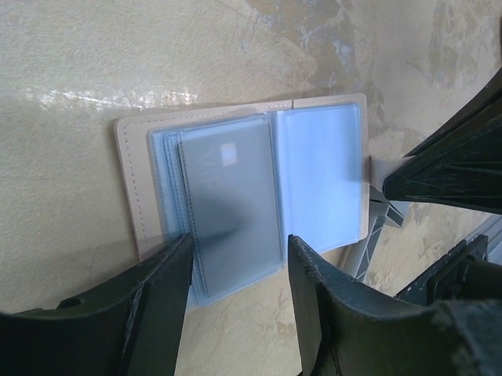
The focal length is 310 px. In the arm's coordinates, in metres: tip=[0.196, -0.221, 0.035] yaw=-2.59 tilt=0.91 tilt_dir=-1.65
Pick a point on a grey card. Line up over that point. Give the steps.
Grey card: at (231, 196)
Going straight down, the gripper lands at: (222, 233)
Error right in the picture: about 0.005 m
Error up in the picture: about 0.019 m
Picture right, in the arm's axes = (cos(yaw), sin(yaw)) = (cos(-2.59), sin(-2.59)) = (-0.852, -0.524)
Picture up, in the arm's axes = (-sin(yaw), cos(yaw)) = (0.524, -0.852)
Move = error right * picture right + error up * picture up = 0.005 * (-0.852, -0.524) + 0.019 * (0.524, -0.852) = (0.006, -0.019) m
Target = tip + move = (0.196, -0.221) + (0.006, -0.019) = (0.202, -0.240) m
Distance to move = sqrt(0.006^2 + (-0.019)^2) = 0.01992 m
Lined up before the move (within 0.02 m)? 0.01992 < 0.02, so yes
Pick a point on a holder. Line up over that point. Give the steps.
Holder: at (321, 164)
Going straight down, the gripper lands at: (222, 233)
Error right in the picture: about 0.070 m
Error up in the picture: about 0.034 m
Picture right, in the arm's axes = (cos(yaw), sin(yaw)) = (cos(-2.59), sin(-2.59)) = (-0.852, -0.524)
Picture up, in the arm's axes = (-sin(yaw), cos(yaw)) = (0.524, -0.852)
Move = error right * picture right + error up * picture up = 0.070 * (-0.852, -0.524) + 0.034 * (0.524, -0.852) = (-0.042, -0.066) m
Target = tip + move = (0.196, -0.221) + (-0.042, -0.066) = (0.154, -0.287) m
Distance to move = sqrt((-0.042)^2 + (-0.066)^2) = 0.078 m
Lined up before the move (within 0.02 m)? 0.078 >= 0.02, so no
